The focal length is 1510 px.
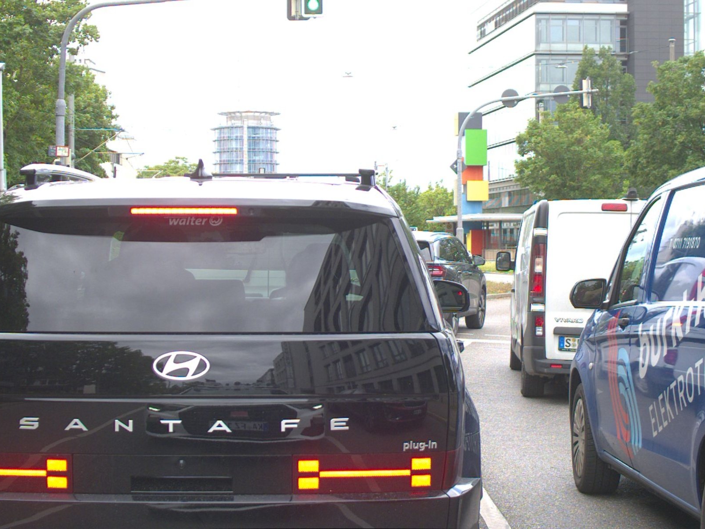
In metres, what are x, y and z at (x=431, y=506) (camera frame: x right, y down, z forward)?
(0.23, 0.71, 4.47)

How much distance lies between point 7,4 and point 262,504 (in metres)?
45.9

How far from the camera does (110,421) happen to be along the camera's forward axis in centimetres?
439

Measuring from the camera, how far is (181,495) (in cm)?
434

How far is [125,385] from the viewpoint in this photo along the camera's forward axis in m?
4.32

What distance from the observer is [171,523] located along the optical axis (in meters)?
4.34

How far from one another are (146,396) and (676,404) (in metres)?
3.18

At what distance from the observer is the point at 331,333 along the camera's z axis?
4510 mm

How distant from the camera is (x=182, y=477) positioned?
436 cm

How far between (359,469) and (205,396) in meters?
0.50

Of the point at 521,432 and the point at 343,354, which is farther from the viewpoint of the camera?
the point at 521,432

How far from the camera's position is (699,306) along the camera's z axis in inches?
266

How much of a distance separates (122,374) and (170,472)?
1.04 feet

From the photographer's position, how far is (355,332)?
4.43m

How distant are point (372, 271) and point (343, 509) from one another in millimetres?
777

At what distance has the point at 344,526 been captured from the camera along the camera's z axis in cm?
433

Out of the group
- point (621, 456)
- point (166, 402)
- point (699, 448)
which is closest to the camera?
point (166, 402)

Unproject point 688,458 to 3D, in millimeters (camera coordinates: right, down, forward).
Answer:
(1488, 855, 6734)

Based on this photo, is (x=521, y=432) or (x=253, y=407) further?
(x=521, y=432)

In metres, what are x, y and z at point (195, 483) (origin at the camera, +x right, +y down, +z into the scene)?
(-0.45, 0.62, 4.32)

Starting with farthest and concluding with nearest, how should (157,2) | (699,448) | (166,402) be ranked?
(157,2), (699,448), (166,402)

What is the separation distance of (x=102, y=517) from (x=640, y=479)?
4214mm
